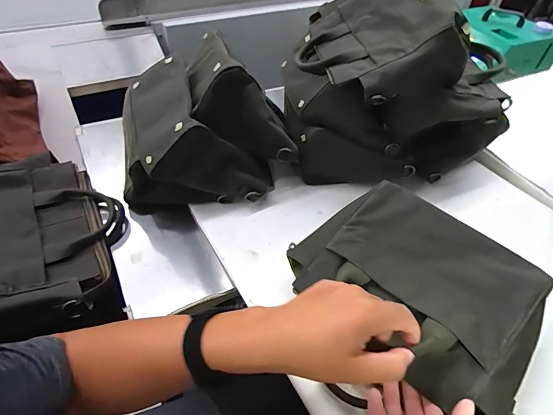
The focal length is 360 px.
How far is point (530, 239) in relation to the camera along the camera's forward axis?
0.64 metres

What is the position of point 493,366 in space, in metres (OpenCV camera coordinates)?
(0.226, 0.166, 0.372)

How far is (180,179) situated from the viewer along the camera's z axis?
0.56 metres

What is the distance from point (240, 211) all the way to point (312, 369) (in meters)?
0.36

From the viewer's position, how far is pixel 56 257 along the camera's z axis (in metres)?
0.53

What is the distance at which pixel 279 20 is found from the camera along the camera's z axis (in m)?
1.10

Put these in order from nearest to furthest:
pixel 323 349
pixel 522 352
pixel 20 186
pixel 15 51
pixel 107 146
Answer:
1. pixel 323 349
2. pixel 522 352
3. pixel 20 186
4. pixel 107 146
5. pixel 15 51

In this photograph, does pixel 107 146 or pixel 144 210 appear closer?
pixel 144 210

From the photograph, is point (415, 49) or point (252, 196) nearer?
point (415, 49)

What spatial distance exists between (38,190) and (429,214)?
603mm

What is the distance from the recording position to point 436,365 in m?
0.39

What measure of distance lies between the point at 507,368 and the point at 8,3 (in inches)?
65.23

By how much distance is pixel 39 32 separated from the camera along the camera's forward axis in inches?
35.93

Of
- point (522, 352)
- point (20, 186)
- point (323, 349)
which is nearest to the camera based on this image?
point (323, 349)

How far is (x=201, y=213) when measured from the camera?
2.007ft

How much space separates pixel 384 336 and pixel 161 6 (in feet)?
3.47

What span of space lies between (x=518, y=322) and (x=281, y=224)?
34.5cm

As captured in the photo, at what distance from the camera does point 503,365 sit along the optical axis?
37.5 centimetres

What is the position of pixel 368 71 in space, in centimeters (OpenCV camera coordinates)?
(13.5, -20.0, 52.7)

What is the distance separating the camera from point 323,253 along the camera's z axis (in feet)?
1.56

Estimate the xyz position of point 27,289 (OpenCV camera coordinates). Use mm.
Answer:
(-330, 109, 478)

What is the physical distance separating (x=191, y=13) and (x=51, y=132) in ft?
1.69

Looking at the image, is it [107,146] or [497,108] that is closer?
[497,108]
